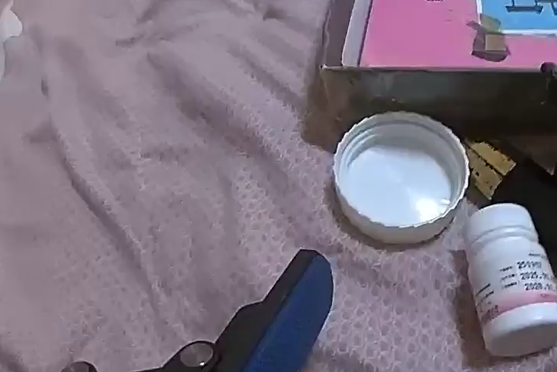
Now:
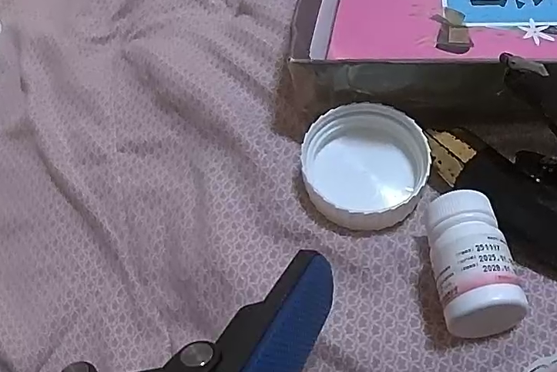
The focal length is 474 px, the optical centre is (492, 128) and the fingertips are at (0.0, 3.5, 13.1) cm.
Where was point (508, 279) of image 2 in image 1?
[549, 298]
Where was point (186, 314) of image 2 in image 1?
[212, 326]
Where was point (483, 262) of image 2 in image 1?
[524, 280]
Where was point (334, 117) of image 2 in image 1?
[368, 126]
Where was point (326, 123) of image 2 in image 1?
[359, 131]
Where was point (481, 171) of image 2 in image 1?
[520, 184]
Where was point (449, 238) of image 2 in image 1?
[489, 253]
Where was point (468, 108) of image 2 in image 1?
[507, 118]
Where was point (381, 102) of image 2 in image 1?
[417, 111]
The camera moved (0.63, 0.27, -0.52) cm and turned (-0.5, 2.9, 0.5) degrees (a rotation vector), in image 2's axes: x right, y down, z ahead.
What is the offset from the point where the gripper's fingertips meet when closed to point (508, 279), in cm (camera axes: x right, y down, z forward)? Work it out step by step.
Same point in image 1: (549, 298)
Lens distortion: too large to triangulate
Depth ≈ 14.3 cm
Right of the camera = (x − centre x) × depth ÷ focal length = (508 − 492) × 14.3 ÷ 474 = 0.5 cm
Down from the camera = (y − centre y) × depth ÷ focal length = (279 − 128) × 14.3 ÷ 474 = 4.6 cm
Offset = (right, down, depth) − fingertips = (0.5, 4.6, 14.3) − (0.0, 3.5, 13.1) = (0.5, 1.1, 1.2) cm
Would the fingertips close on that exact spot? maybe
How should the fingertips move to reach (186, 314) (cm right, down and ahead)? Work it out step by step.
Same point in image 1: (212, 326)
Lens distortion: noticeable, but triangulation still works here
With the camera's turn undone = (212, 326) rotated by (0.5, -2.9, -0.5) degrees = (182, 330)
Parallax in y = 330 − 314 = 16 px
Pixels from centre = 330 − 128 = 202 px
Depth = (focal length × move down − pixels from centre × move ahead) ÷ parallax = (474 × 0.27 − 202 × (-0.52)) ÷ 16 = (127.98 − (-105.04)) ÷ 16 = 233.02 ÷ 16 = 14.6 cm
Right of the camera ≈ -11.9 cm
Down from the camera ≈ 7.2 cm
Offset = (right, down, depth) − fingertips = (-11.9, 7.2, 14.6) − (0.0, 3.5, 13.1) = (-11.9, 3.7, 1.5) cm
Would the fingertips close on that exact spot? no
